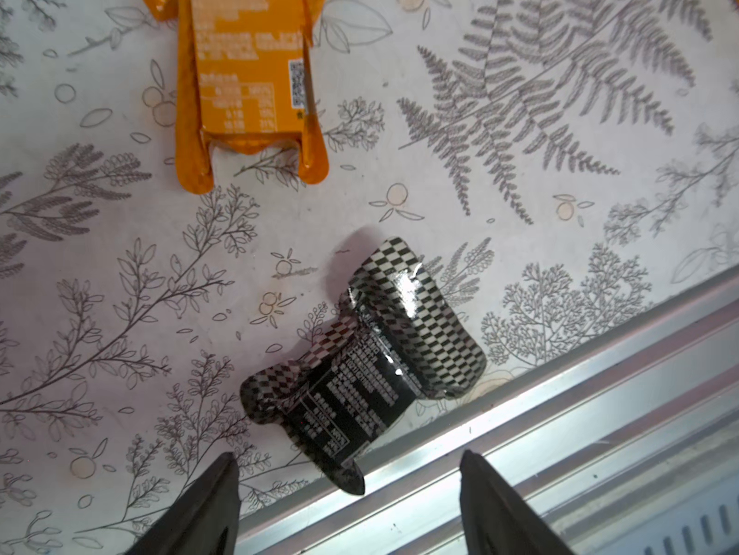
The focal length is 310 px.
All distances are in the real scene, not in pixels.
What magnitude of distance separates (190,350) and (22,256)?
0.208 feet

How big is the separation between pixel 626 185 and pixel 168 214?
0.18m

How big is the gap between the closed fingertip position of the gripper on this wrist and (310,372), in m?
0.03

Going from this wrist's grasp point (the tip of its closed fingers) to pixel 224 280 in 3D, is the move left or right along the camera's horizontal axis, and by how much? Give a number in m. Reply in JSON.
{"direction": "left", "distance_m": 0.050}

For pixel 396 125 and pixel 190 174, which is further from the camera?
pixel 396 125

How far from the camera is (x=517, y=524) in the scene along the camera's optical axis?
68mm

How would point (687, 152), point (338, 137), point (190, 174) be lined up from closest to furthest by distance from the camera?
point (190, 174) < point (338, 137) < point (687, 152)

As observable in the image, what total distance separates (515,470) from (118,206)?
190 millimetres

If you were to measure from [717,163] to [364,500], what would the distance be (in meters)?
0.20

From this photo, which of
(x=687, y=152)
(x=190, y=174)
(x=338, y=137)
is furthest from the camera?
(x=687, y=152)

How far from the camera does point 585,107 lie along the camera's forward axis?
12.9cm

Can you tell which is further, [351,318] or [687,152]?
[687,152]

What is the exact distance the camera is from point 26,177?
0.328ft

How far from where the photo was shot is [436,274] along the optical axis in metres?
0.13

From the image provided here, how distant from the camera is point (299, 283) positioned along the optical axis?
0.12 metres

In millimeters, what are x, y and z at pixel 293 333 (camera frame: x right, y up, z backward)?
(-30, -21, -120)

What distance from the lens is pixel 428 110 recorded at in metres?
0.12

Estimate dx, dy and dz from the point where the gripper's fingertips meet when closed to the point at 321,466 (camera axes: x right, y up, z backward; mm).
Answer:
(-13, -10, -15)

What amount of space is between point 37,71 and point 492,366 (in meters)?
0.19

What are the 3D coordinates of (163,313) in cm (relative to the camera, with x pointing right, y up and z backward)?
(-7.7, -1.3, -11.1)

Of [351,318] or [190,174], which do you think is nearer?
[190,174]

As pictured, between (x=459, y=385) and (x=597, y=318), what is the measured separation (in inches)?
2.77

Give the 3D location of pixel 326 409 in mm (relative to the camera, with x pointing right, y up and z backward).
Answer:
(-16, -44, -108)

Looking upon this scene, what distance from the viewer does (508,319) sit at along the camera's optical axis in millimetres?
134

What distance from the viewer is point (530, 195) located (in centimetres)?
13.0

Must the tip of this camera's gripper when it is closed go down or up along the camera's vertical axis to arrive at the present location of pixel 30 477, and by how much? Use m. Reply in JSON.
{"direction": "down", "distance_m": 0.018}

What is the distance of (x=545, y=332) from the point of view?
13.8cm
